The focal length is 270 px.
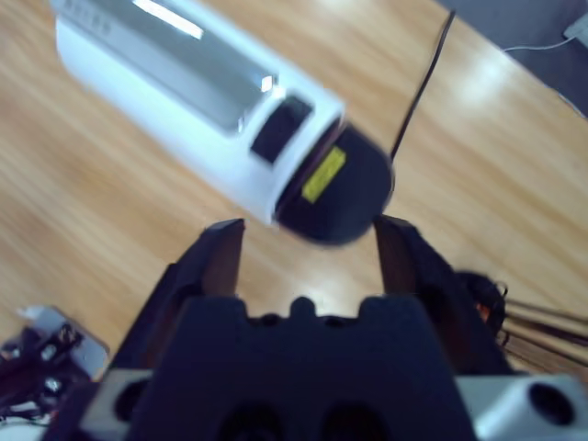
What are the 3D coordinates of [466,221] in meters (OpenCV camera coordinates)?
(0.238, -0.017, 0.393)

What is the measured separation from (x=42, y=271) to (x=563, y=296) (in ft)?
2.46

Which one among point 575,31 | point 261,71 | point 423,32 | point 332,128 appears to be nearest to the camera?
point 261,71

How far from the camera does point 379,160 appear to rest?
22.2 centimetres

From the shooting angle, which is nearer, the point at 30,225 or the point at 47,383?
the point at 47,383

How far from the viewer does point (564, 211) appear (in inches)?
15.64

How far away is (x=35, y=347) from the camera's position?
1.077 feet

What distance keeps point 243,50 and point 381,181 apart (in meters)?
0.14

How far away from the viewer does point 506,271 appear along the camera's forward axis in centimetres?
39.3

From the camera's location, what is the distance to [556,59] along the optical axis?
1.20 meters

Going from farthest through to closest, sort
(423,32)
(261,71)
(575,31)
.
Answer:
(575,31), (423,32), (261,71)

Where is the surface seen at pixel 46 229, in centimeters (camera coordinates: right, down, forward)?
(-35.5, -0.6, 37.2)

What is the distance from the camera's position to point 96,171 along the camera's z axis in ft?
1.24

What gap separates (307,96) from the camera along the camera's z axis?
6.74 inches

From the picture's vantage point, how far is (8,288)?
1.207 ft

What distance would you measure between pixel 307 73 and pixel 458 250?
1.100ft

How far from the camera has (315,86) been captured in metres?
0.18

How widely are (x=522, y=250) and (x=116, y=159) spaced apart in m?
0.59

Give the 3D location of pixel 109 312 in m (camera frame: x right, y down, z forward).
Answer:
(-0.263, 0.109, 0.372)

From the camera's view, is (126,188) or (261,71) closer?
(261,71)

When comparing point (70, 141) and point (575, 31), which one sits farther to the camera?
point (575, 31)

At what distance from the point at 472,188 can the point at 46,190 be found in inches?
23.81

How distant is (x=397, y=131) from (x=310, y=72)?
0.15 meters
